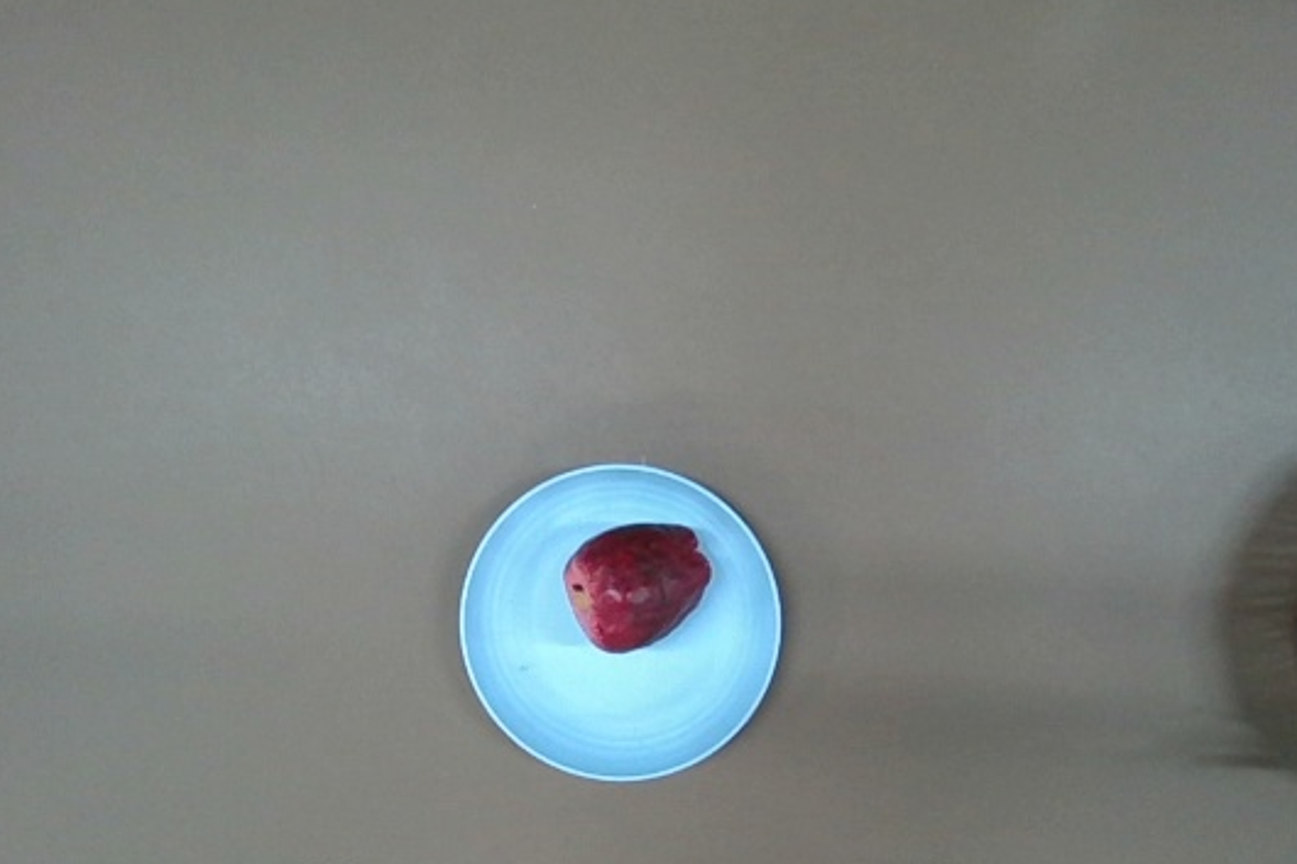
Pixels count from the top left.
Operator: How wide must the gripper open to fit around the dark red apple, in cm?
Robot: 8.2 cm.
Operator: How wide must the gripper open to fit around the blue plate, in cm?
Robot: 19.8 cm.
